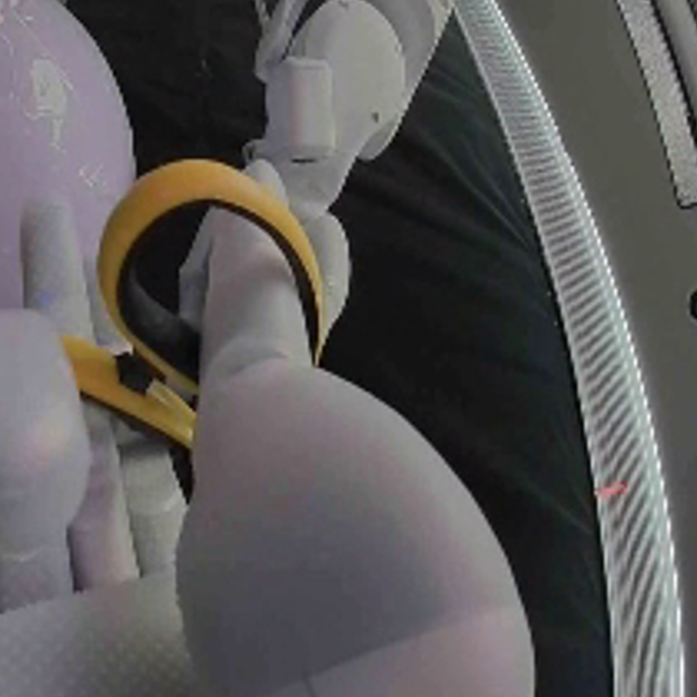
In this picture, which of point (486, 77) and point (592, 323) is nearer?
point (592, 323)

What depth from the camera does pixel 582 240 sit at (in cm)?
154.1

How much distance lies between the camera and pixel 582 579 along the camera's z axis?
1.253 m

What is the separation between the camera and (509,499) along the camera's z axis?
1168 mm

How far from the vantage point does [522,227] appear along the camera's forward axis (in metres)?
1.662

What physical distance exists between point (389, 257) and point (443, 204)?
34.6 centimetres

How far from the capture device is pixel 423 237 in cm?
129.5

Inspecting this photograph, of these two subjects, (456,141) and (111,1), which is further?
(456,141)

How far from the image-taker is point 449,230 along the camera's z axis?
1.380 metres

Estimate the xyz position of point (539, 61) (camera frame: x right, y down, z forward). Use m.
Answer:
(0.848, -0.941, 1.717)

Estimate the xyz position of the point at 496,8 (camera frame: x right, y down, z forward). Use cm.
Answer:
(76.6, -126.0, 190.1)

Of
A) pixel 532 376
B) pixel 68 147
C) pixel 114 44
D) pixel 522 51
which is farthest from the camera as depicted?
pixel 522 51

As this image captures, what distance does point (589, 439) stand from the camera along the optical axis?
145.1 cm

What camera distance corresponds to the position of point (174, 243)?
0.828 metres

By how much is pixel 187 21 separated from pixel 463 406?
112.7 cm

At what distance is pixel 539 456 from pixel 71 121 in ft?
4.488

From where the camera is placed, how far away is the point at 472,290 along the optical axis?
4.420 ft

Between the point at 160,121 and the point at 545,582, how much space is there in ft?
4.518

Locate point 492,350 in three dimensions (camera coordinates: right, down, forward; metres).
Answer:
(0.426, 0.003, 1.312)

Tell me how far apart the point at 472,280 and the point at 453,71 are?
3.026 feet

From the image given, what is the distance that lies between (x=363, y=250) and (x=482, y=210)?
0.622 m

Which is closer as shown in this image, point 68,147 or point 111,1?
point 68,147

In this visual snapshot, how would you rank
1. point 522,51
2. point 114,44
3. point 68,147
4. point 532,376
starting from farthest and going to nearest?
point 522,51
point 532,376
point 114,44
point 68,147
